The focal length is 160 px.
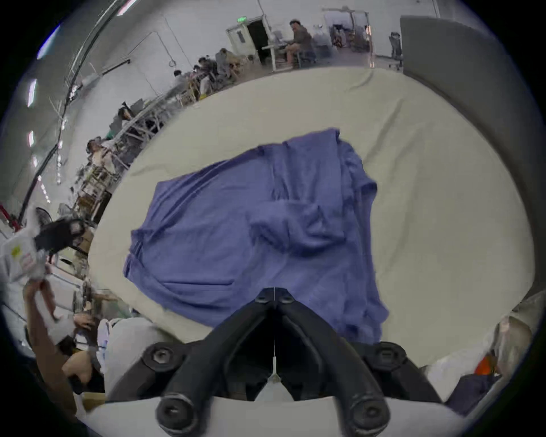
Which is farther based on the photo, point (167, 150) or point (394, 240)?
point (167, 150)

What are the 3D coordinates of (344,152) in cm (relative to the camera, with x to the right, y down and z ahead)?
(14.3, -13.2, 28.7)

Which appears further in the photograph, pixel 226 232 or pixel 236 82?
pixel 236 82

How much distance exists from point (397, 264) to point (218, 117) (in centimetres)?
78.1

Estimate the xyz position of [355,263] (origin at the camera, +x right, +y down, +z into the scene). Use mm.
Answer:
(111, 61, 195)

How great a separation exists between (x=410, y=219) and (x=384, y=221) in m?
0.049

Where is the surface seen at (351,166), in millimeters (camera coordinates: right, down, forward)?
(145, -96, 266)

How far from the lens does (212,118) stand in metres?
0.615

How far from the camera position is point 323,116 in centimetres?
37.7

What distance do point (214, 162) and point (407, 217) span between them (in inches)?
17.62

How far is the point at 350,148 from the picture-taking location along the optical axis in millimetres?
290

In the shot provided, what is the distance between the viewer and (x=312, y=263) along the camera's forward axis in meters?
0.215

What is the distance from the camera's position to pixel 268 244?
9.69 inches

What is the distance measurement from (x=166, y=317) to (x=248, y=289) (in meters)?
0.202

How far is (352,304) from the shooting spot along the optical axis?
0.172m

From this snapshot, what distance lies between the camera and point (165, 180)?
1.474 feet

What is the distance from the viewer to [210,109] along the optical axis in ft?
2.369

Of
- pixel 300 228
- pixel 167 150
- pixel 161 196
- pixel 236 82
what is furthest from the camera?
pixel 236 82

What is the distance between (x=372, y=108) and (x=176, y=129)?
98.1 centimetres

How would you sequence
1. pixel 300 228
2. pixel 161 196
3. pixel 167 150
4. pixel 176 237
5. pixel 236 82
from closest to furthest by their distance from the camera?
1. pixel 300 228
2. pixel 176 237
3. pixel 161 196
4. pixel 167 150
5. pixel 236 82

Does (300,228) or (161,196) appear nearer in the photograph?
(300,228)

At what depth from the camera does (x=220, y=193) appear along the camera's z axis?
1.078 ft

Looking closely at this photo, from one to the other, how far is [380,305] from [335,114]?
45.4 centimetres
